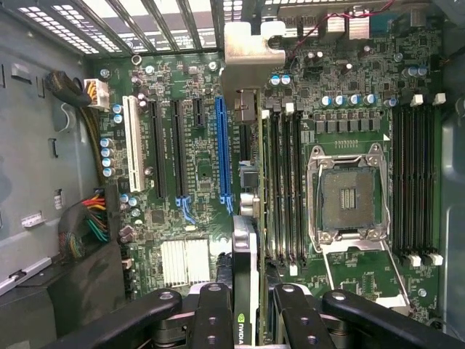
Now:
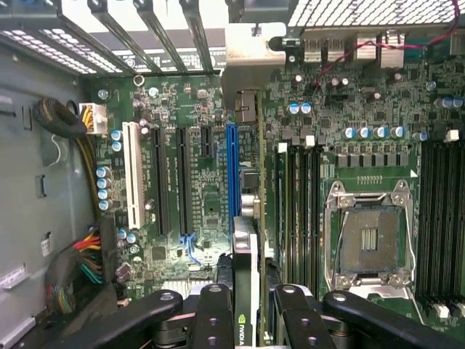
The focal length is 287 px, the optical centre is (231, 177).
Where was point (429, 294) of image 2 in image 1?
[404, 247]
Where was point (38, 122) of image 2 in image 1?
[50, 91]
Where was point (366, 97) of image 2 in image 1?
[340, 68]
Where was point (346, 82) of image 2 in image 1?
[320, 55]
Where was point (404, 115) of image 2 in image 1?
[375, 84]
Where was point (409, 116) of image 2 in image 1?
[380, 85]
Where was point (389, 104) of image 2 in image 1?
[361, 74]
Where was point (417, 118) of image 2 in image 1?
[387, 87]
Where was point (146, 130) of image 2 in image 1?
[144, 103]
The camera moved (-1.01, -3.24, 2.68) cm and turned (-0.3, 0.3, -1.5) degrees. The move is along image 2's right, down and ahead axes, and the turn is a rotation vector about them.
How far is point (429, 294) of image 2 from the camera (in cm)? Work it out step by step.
Match in image 1: (404, 247)
Lens distortion: small
With the camera's turn undone = (404, 247) rotated by (0.3, -0.3, 1.5) degrees = (400, 250)
Disparity in y = 250 - 294 = -44 px
Pixels from centre = 250 - 177 = 73 px
Depth = (focal length × move down - pixels from centre × move ahead) / disparity = (287 × (-3.24) - 73 × 2.68) / (-44) = (-929.88 - 195.64) / (-44) = -1125.52 / (-44) = 25.6 cm
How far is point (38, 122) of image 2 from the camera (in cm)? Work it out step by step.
Match in image 1: (50, 91)
Lens distortion: small
With the camera's turn undone = (50, 91) rotated by (0.3, -0.3, 1.5) degrees = (50, 84)
Disparity in y = 84 - 122 = -38 px
Pixels from centre = 84 - 177 = -93 px
Depth = (focal length × move down - pixels from centre × move ahead) / disparity = (287 × (-3.24) - (-93) × 2.68) / (-38) = (-929.88 - (-249.24)) / (-38) = -680.64 / (-38) = 17.9 cm
